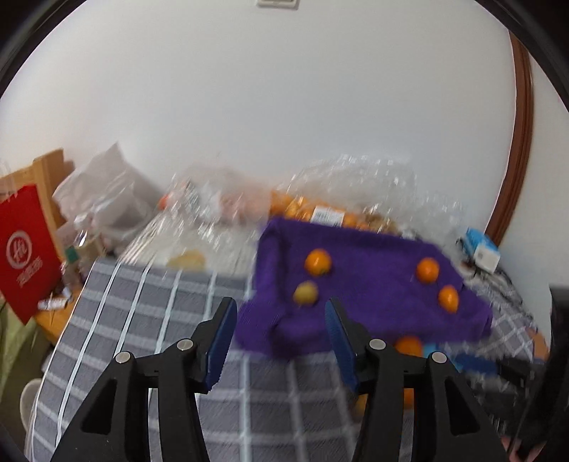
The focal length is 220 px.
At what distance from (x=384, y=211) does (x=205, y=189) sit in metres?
0.352

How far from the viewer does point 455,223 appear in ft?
1.398

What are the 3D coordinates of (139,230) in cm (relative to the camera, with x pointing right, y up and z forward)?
(-32.8, 3.8, 43.2)

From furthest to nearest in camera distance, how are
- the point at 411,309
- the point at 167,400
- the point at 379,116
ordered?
1. the point at 379,116
2. the point at 411,309
3. the point at 167,400

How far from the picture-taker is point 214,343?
0.075m

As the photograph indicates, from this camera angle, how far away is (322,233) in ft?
1.141

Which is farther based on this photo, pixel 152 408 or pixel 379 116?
pixel 379 116

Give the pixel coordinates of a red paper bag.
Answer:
(27, 248)

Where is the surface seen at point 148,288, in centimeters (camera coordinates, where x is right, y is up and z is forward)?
(-15.1, -4.8, 21.4)

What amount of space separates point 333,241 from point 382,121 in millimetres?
305

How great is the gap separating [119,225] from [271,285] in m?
0.394

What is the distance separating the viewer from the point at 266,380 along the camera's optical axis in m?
0.165

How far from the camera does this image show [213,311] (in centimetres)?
21.7

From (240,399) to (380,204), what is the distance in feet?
1.434

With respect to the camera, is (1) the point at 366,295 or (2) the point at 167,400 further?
(1) the point at 366,295

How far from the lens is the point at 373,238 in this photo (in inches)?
14.07

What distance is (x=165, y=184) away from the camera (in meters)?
0.481

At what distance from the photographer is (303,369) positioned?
0.589 ft
